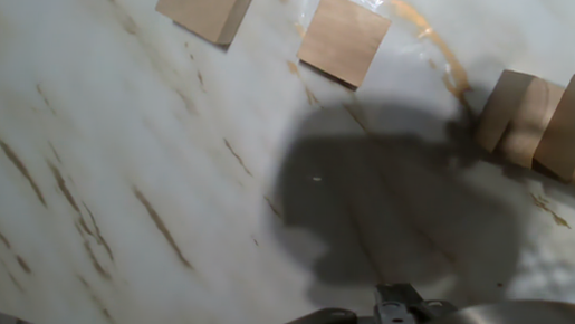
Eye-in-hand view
the spot at pixel column 1, row 91 depth value (metres):
0.438
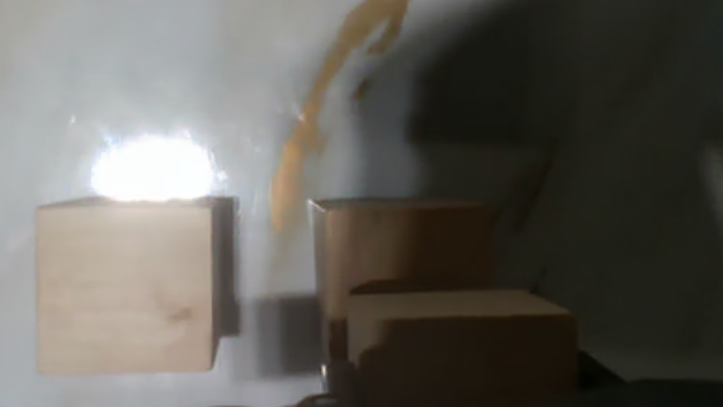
the spot at pixel column 279, row 229 depth value (metres):
0.292
